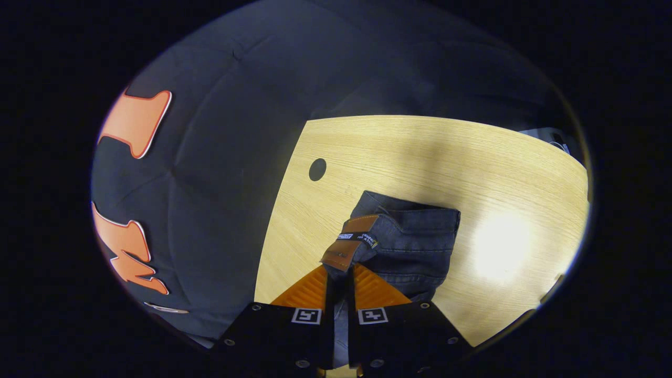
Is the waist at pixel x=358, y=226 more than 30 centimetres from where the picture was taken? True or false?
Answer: false
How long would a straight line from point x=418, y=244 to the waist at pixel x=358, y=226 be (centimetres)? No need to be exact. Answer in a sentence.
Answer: The segment joining point x=418, y=244 and the waist at pixel x=358, y=226 has a length of 9 centimetres.
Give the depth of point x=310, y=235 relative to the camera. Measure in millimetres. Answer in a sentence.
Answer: The estimated depth of point x=310, y=235 from the camera is 326 millimetres.
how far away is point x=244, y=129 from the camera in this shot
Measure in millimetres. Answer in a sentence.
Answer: In this image, the depth of point x=244, y=129 is roughly 311 millimetres.
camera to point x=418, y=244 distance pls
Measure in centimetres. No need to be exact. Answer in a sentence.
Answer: From where the picture was taken, point x=418, y=244 is about 18 centimetres away.
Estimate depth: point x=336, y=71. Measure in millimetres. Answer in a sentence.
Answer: From the viewpoint of this photo, point x=336, y=71 is 363 millimetres away.
